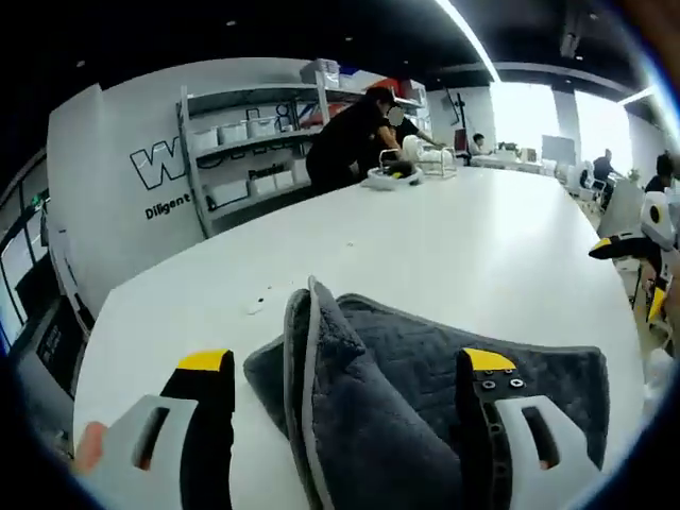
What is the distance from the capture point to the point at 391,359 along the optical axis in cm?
20.2

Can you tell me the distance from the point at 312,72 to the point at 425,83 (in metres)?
3.90

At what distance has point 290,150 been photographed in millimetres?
2711

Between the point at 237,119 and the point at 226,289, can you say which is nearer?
the point at 226,289

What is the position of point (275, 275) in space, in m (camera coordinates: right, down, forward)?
(-0.133, 0.041, 0.427)

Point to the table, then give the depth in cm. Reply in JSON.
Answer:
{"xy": [446, 244], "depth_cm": 42.5}

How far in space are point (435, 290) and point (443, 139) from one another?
561.1cm

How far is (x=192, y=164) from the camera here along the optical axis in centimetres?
142.7

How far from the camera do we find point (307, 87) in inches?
79.56

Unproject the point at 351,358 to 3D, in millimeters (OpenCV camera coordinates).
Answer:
(6, 85, 170)

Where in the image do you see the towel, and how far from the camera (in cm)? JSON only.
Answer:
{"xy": [425, 372], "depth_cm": 17.9}

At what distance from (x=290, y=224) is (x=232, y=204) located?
155.2cm

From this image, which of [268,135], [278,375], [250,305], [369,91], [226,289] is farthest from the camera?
[268,135]

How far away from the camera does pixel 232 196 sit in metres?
2.04

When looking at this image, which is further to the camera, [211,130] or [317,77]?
[317,77]

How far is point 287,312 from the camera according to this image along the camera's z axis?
0.17 meters

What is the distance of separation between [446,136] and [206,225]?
5275 millimetres

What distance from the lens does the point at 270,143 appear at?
2471 millimetres

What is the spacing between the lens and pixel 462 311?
256mm
